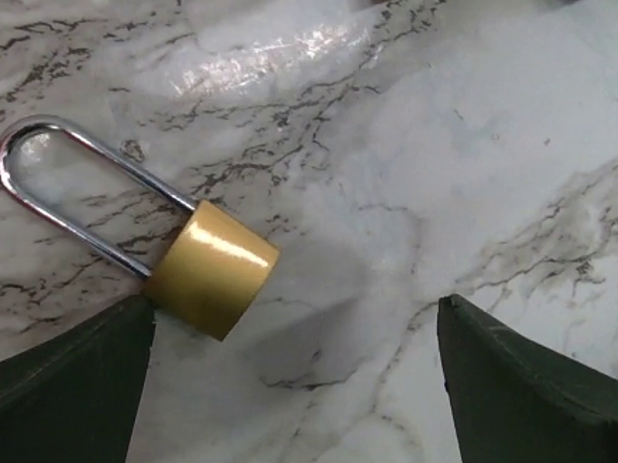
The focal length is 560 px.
The width of the small padlock is 2.5 centimeters.
The distance between the lens and the small padlock is 14.2 centimeters.
From one end to the other, the small padlock is roughly 7.4 centimeters.
